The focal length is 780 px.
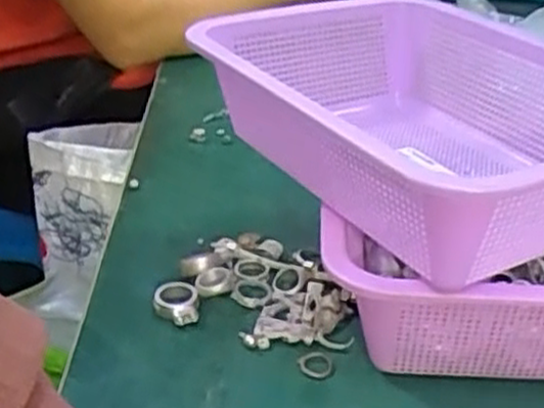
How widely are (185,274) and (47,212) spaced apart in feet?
1.408

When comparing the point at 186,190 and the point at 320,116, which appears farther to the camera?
the point at 186,190

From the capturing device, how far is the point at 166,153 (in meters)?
0.657

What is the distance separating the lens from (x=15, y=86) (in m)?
0.938

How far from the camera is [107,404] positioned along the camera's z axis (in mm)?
413

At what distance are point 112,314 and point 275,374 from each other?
0.104 metres

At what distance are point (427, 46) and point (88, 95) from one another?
1.642ft

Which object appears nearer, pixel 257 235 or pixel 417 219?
pixel 417 219

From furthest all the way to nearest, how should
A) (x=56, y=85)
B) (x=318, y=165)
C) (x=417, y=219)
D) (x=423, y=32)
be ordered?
(x=56, y=85)
(x=423, y=32)
(x=318, y=165)
(x=417, y=219)

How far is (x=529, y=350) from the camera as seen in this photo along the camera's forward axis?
0.408m

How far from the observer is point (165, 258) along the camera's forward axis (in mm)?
519

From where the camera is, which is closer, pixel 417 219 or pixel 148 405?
pixel 417 219

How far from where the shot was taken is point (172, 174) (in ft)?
2.086

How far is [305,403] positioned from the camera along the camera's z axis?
1.362 feet

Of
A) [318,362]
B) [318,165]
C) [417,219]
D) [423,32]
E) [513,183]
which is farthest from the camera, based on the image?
[423,32]

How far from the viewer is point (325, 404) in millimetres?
417

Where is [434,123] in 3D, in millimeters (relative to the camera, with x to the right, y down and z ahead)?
(112, -56, 533)

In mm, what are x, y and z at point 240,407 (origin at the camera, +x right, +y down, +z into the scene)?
(-16, 107, 412)

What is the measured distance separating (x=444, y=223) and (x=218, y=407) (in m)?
0.163

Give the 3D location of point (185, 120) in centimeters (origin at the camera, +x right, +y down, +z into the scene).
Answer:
(-7.8, -7.6, 72.3)

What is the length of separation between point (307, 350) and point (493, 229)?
0.514 feet

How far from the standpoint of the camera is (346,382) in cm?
43.2

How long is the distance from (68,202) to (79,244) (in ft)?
0.155
